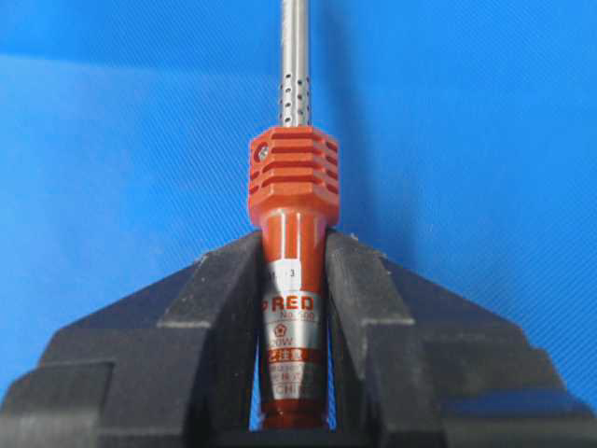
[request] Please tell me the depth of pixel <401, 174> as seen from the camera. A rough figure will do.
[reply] About 185 millimeters.
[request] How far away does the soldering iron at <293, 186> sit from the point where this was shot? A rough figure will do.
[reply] About 147 millimeters.
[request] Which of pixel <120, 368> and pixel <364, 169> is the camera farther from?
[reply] Pixel <364, 169>.
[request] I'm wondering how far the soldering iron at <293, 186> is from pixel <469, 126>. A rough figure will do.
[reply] About 69 millimeters.
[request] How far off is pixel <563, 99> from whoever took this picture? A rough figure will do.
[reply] About 184 millimeters.
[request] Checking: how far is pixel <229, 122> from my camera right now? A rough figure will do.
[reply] About 199 millimeters.
